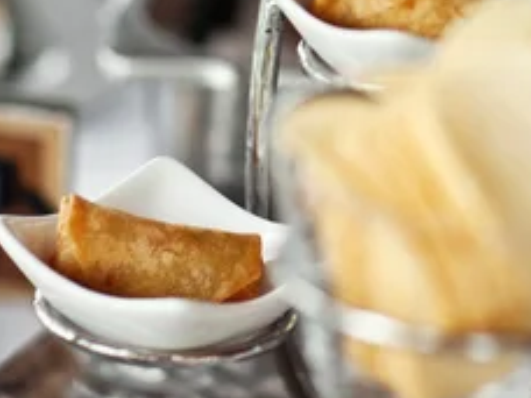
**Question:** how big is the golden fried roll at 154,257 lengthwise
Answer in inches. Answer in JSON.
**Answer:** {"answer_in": 2.3}

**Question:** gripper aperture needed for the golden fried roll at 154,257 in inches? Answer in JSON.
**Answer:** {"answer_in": 0.9}

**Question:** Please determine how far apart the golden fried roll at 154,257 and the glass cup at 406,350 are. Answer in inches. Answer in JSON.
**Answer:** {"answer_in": 7.9}

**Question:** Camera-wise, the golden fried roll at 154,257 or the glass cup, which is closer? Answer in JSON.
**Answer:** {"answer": "glass cup"}

